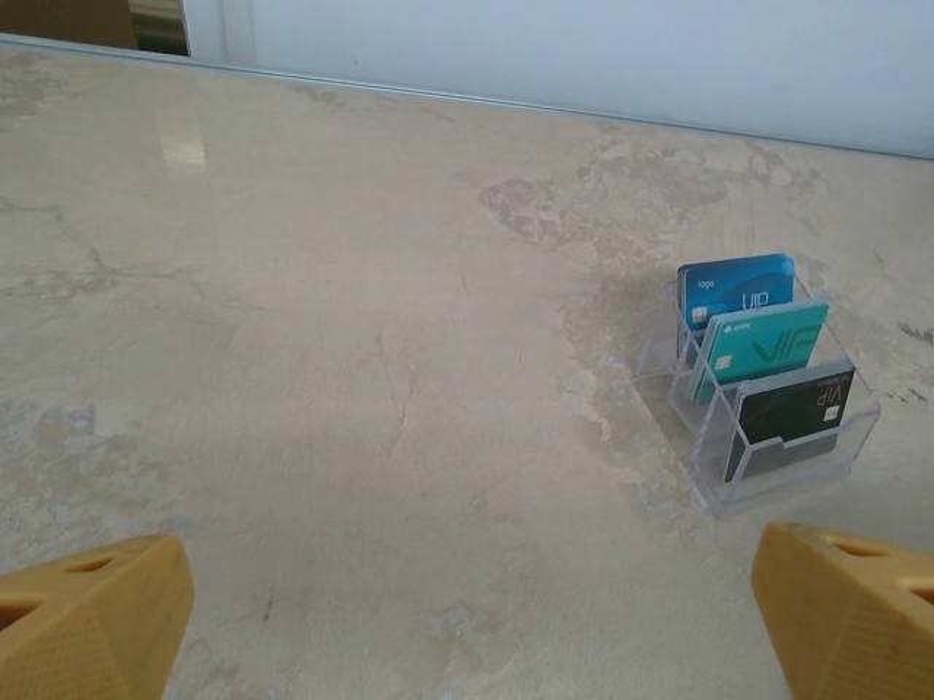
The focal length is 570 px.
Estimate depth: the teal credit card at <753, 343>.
approximately 32.2 cm
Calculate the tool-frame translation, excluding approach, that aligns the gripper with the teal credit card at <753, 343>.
right by 16.4 cm; down by 6.8 cm
